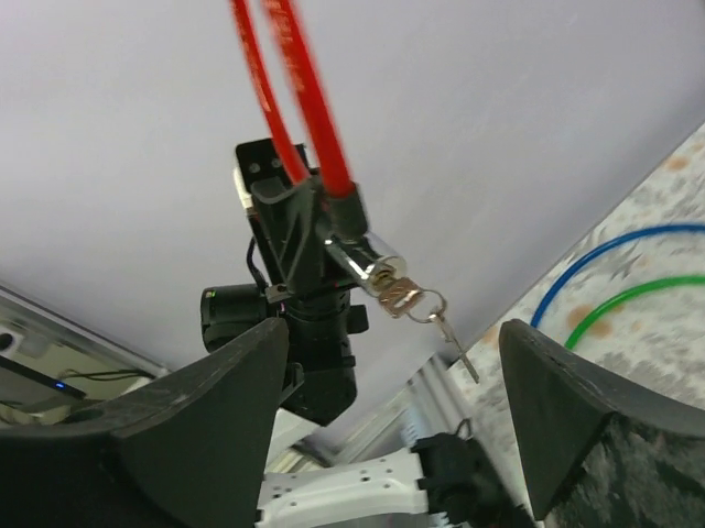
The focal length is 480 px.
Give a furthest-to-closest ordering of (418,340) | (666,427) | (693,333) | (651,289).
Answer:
(418,340) → (651,289) → (693,333) → (666,427)

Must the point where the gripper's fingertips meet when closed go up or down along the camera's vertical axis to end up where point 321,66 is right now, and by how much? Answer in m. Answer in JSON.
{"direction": "up", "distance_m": 0.282}

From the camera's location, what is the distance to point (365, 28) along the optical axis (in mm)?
626

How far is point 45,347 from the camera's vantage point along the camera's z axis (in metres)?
0.710

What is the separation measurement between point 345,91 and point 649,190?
509 mm

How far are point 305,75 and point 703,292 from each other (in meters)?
0.616

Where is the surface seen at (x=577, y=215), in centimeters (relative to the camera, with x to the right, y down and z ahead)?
(40.2, -8.8, 81.5)

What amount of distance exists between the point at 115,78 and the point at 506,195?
1.897ft

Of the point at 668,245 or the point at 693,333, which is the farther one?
the point at 668,245

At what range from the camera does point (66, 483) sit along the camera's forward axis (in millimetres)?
55

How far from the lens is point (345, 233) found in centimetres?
23.0

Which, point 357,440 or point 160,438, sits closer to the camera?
point 160,438

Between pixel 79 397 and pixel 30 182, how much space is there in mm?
278

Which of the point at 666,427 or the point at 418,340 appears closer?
the point at 666,427

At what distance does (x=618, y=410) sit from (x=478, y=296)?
80.3cm

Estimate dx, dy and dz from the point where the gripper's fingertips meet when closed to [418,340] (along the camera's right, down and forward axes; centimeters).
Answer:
(10.9, 12.1, 72.1)

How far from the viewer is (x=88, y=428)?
0.067 m

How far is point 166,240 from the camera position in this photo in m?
0.701

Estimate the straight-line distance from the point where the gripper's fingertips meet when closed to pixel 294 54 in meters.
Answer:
0.113

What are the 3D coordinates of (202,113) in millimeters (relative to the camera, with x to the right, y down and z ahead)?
(-193, -195, 638)

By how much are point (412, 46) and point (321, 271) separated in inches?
18.40

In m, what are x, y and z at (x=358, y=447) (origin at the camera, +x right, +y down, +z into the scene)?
(0.013, 0.347, 0.899)

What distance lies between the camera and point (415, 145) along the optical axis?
0.708 metres

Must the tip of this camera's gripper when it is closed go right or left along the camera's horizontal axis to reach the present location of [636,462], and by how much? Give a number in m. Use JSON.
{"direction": "right", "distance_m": 0.025}

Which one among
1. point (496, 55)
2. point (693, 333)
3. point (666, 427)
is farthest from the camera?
point (496, 55)

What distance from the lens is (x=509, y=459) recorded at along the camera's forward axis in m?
0.646

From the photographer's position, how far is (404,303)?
209 millimetres
